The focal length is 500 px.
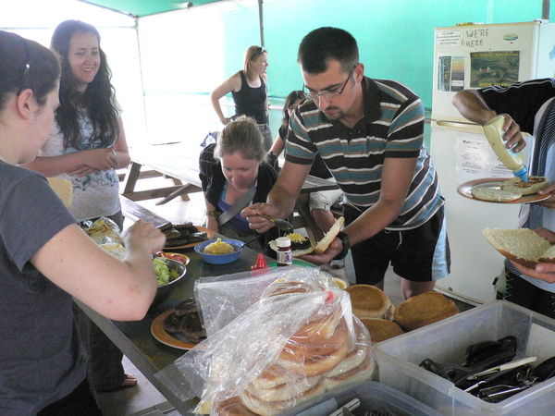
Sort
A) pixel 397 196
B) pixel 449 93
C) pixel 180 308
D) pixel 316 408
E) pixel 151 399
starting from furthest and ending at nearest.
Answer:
pixel 449 93 > pixel 151 399 > pixel 397 196 > pixel 180 308 > pixel 316 408

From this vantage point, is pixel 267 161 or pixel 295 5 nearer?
pixel 267 161

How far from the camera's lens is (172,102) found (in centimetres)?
1020

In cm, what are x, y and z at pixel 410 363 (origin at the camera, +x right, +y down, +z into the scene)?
(27, 32, 103)

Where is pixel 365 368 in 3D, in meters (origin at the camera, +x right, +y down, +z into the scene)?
(0.20, 0.36, 1.11)

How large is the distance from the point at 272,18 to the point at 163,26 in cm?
394

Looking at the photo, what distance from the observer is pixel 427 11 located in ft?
14.4

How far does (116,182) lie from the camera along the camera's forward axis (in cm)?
278

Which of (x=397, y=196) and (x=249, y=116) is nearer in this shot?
(x=397, y=196)

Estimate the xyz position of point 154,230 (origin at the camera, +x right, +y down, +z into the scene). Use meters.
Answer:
(-0.33, 0.06, 1.37)

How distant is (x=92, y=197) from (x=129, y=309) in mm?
1748

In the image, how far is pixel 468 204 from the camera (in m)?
3.68

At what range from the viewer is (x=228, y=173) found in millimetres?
2820

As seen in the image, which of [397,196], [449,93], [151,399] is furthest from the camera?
[449,93]

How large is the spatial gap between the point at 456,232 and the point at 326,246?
2247mm

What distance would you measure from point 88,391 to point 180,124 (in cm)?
896

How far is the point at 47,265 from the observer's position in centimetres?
103

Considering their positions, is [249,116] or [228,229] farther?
[249,116]

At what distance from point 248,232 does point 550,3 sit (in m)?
2.67

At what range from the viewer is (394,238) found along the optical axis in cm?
247

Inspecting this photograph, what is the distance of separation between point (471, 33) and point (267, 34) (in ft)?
13.1

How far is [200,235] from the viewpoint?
2.45 m

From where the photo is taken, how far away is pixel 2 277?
1.13 meters
